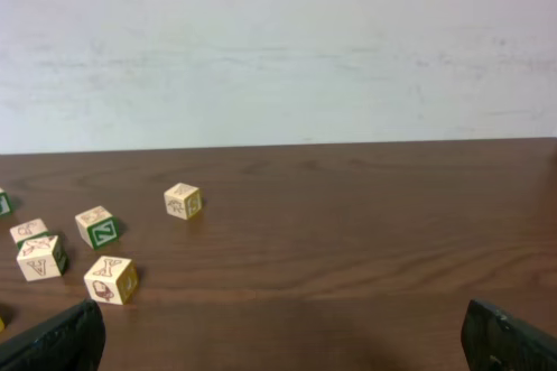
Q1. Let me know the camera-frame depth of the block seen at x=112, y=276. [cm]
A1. 30.7 cm

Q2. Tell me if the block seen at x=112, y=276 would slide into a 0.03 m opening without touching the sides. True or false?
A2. false

